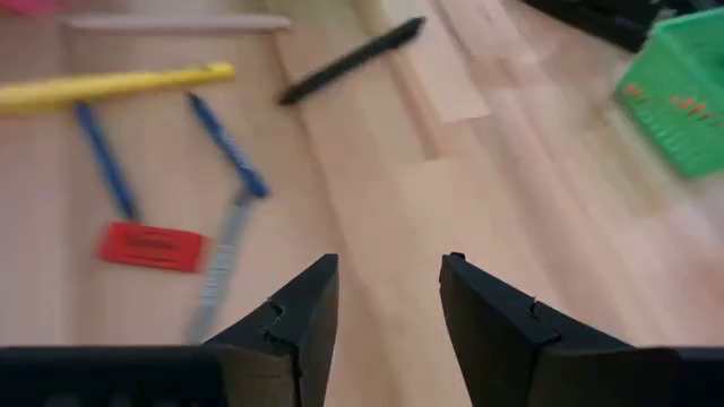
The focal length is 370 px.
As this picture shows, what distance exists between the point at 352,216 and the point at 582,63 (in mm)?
251

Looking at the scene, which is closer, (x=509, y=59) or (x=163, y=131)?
(x=163, y=131)

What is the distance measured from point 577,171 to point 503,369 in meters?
0.236

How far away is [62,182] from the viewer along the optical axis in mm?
201

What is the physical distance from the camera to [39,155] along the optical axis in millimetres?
205

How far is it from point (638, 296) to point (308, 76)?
0.845ft

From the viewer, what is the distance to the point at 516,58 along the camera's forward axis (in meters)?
0.302

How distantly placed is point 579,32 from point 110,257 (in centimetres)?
40.0

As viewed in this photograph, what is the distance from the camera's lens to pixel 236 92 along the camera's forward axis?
0.798 feet

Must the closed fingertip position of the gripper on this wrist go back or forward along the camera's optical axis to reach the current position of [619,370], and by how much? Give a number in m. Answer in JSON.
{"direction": "back", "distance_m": 0.065}

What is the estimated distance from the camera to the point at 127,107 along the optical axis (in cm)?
22.6

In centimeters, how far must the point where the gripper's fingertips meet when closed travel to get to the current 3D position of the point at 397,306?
9.9

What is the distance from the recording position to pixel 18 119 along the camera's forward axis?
0.696 feet

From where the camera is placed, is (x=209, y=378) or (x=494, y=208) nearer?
(x=209, y=378)

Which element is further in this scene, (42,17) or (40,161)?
(42,17)

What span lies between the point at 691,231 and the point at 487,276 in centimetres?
25.9

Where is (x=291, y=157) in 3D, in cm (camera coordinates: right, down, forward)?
(-4.2, -3.0, 22.9)

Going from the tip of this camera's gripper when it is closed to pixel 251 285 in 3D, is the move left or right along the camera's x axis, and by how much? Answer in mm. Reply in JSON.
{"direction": "left", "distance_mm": 67}

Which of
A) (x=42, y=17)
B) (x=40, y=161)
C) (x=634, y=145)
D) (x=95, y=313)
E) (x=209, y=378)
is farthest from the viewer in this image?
(x=634, y=145)

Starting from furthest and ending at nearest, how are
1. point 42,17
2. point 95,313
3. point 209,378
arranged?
1. point 42,17
2. point 95,313
3. point 209,378

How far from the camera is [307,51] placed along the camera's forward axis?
0.268 meters

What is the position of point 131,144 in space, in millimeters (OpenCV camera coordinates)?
(-135, -36, 216)

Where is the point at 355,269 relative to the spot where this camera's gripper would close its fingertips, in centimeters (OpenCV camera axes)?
(-1.2, 1.7, 9.6)

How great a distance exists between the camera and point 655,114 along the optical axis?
0.271 metres

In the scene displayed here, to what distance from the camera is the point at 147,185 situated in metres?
0.207

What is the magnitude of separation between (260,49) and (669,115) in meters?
0.298

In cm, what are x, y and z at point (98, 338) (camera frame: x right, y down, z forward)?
(-12.3, 6.3, 17.2)
